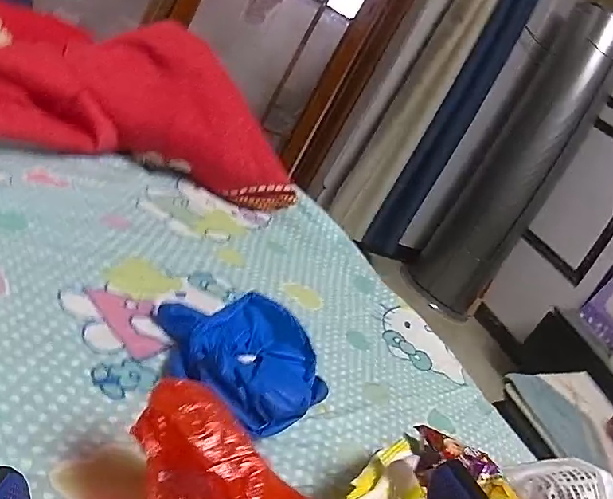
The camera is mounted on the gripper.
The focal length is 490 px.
Operator: How much farther from the viewer is point (427, 89) than the blue plastic scrap at (247, 355)? Use cm.
Robot: I'd say 171.5 cm.
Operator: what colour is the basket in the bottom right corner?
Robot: white
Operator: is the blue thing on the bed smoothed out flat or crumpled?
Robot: it's crumpled up.
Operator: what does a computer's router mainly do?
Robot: passes data between networks
Operator: Next: depth of point (265, 80) minus depth of point (345, 382). Use cm.
Robot: About 166.1 cm.
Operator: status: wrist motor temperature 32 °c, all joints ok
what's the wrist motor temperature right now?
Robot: the wrist motor is at 32 °c.
Operator: need distance the blue plastic scrap at (247, 355) to point (427, 89)
Use cm.
Robot: roughly 193.3 cm
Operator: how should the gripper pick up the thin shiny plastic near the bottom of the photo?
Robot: pinch a raised fold gently and lift slowly so it doesn't tear or slip.
